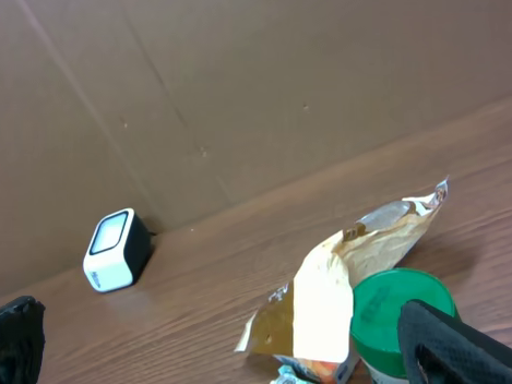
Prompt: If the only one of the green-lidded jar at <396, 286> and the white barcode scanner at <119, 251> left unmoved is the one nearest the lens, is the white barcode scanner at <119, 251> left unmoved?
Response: no

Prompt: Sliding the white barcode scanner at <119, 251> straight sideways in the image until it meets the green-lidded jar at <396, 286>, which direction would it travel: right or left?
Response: right

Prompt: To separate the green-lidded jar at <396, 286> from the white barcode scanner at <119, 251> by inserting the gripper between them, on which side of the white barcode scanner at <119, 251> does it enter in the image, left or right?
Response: right

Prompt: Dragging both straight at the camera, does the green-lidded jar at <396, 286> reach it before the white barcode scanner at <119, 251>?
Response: yes

